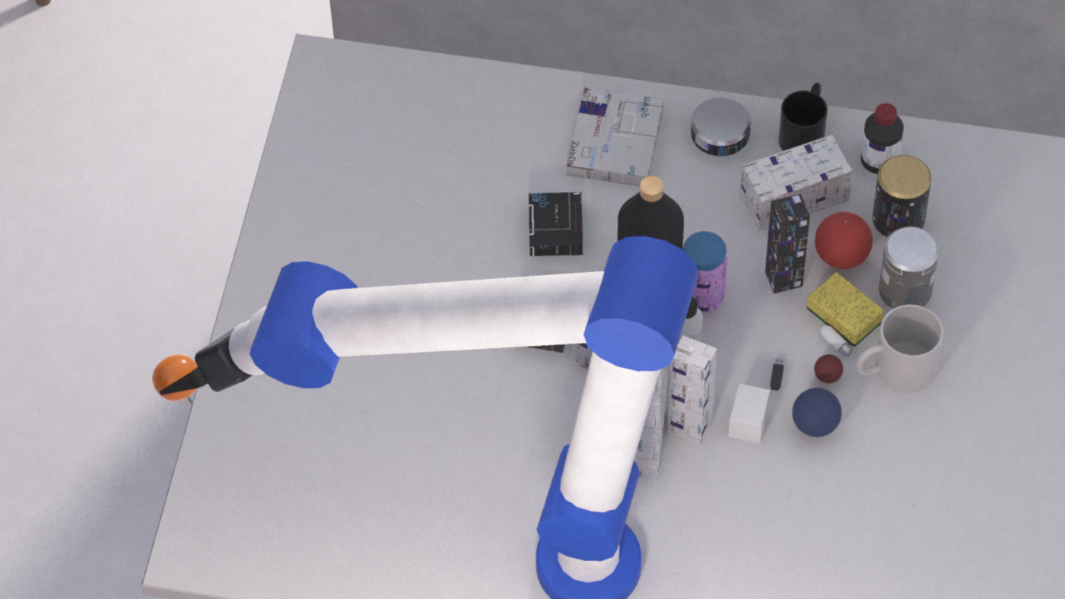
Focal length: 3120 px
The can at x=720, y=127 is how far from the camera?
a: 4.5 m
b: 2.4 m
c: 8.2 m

a

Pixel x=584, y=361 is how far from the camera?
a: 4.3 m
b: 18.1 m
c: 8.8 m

a

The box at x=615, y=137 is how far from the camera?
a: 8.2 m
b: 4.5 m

b

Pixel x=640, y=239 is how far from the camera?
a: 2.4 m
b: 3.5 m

b

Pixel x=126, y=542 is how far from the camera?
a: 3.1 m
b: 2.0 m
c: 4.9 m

c

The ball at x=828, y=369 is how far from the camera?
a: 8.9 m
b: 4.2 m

b

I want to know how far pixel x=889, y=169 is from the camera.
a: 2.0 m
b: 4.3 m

b

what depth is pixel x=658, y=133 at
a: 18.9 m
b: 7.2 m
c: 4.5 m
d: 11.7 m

c

